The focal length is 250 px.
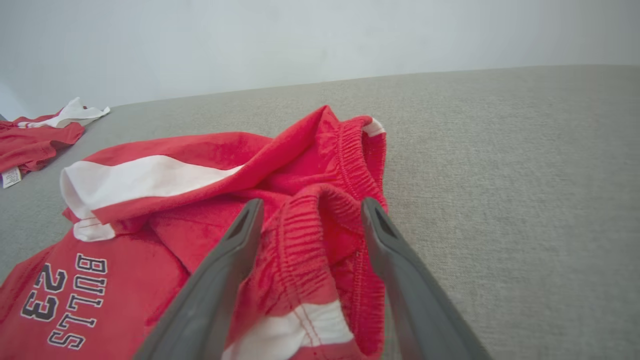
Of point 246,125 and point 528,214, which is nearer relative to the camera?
point 528,214

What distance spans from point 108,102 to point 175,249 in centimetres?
84.7

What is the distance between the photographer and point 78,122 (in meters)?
0.42

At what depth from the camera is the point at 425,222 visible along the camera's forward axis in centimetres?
16.2

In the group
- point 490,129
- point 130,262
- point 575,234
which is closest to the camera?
point 575,234

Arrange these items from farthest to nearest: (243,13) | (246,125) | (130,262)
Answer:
1. (243,13)
2. (246,125)
3. (130,262)

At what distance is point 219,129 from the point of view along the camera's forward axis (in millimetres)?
298

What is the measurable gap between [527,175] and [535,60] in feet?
1.35

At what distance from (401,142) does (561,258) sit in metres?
0.14

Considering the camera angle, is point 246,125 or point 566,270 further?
point 246,125

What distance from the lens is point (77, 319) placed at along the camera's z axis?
158 mm

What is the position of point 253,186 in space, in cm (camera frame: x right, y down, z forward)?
(-4.8, -0.9, 17.5)

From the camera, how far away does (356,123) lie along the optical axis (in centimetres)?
16.7

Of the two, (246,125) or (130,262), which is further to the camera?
(246,125)

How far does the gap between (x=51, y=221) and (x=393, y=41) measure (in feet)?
1.86

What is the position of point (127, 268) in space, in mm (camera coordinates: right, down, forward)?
(-133, 48, 165)

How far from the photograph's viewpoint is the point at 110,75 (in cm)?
64.8

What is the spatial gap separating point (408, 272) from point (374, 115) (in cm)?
21.8

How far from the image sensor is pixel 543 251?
0.14 metres

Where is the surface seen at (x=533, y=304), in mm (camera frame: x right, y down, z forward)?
(110, 55, 121)

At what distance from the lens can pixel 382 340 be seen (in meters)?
0.12

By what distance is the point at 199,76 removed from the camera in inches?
23.35

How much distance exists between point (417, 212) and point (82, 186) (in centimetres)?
22.9
